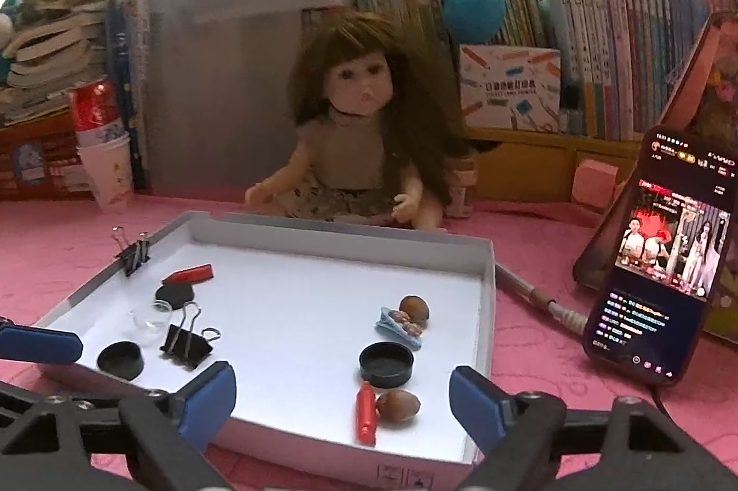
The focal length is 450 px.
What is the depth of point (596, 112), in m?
0.447
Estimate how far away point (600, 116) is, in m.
0.449
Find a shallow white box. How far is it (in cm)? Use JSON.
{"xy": [293, 298], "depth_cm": 35.9}
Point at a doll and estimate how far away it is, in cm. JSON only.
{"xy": [377, 140], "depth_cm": 44.1}
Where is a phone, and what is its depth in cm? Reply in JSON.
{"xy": [645, 323], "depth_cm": 24.7}
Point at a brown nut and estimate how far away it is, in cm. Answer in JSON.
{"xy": [397, 406], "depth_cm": 23.9}
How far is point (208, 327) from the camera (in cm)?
32.8
